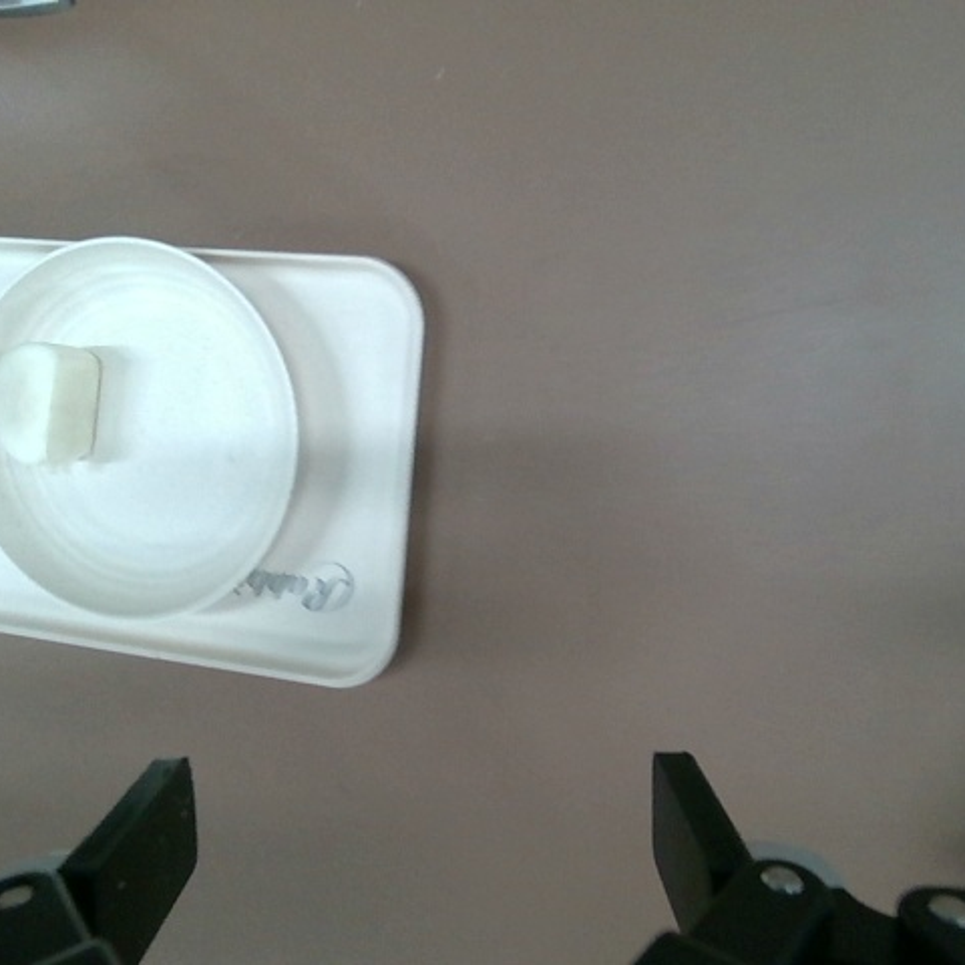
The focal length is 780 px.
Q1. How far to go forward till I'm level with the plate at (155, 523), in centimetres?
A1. 26.1

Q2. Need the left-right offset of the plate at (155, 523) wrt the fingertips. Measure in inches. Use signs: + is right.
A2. -6.3

